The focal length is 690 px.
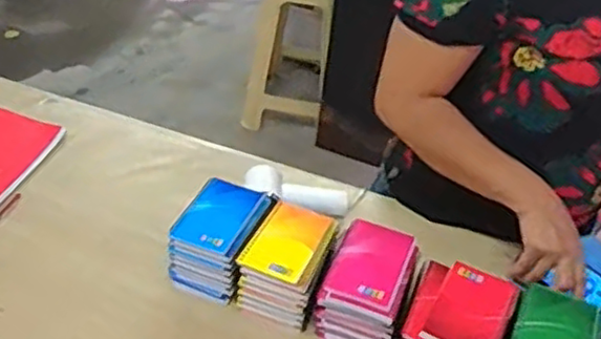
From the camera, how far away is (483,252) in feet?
3.788

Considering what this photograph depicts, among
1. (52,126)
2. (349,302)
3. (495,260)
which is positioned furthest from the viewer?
(52,126)

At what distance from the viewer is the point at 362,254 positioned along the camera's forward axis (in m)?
0.973

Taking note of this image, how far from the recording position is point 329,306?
903mm

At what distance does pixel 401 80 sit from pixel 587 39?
9.97 inches

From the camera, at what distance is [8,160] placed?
1184mm

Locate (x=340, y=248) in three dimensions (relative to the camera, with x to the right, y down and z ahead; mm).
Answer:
(54, 109, 978)

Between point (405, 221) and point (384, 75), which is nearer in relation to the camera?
point (384, 75)

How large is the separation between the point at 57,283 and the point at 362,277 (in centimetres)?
44.5

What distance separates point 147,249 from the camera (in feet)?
3.484

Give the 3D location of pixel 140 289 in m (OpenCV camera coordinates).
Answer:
(-0.235, 0.175, 0.998)

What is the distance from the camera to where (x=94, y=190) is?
1.159 meters

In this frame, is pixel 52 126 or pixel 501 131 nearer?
pixel 501 131

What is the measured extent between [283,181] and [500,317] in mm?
407

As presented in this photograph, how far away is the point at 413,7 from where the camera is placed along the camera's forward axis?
3.237 feet

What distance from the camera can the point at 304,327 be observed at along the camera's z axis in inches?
37.42

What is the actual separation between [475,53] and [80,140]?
72.6 cm

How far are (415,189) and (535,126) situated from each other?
0.818 feet

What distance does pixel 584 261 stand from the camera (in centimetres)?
103.9

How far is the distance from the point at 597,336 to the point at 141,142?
81.5 centimetres

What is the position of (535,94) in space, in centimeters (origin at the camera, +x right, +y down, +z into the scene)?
(32.9, -10.6, 100.6)

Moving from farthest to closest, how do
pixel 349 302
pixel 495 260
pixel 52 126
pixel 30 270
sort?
pixel 52 126, pixel 495 260, pixel 30 270, pixel 349 302
